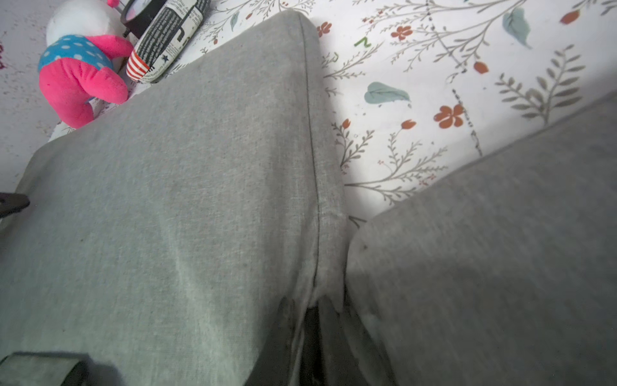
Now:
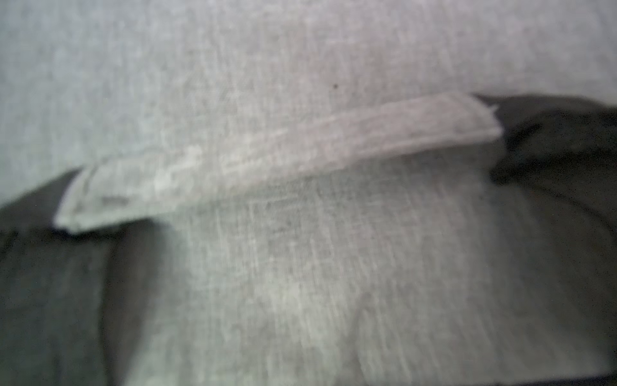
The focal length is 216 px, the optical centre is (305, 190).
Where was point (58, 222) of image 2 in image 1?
out of view
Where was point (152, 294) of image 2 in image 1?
out of view
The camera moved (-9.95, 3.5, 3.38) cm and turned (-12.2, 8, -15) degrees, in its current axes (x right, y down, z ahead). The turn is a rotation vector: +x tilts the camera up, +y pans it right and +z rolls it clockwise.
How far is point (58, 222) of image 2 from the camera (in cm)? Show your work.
In image 1: out of view, so can't triangulate
Estimated depth: about 7.2 cm
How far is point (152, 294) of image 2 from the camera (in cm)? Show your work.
In image 1: out of view, so can't triangulate
Estimated depth: about 8.3 cm
